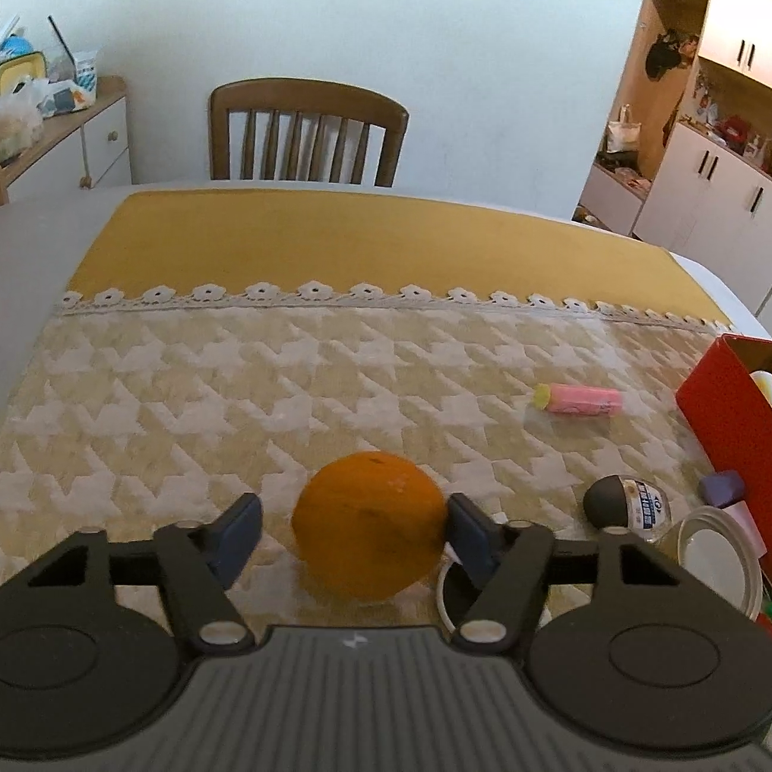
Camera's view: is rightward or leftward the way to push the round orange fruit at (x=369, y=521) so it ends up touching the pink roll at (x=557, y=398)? rightward
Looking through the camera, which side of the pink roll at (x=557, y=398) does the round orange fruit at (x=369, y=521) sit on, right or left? left
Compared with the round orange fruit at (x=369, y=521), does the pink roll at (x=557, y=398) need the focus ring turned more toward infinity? yes
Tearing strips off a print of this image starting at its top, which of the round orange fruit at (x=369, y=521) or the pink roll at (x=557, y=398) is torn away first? the pink roll
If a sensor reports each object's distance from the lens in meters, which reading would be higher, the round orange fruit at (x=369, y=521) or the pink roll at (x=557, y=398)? the pink roll
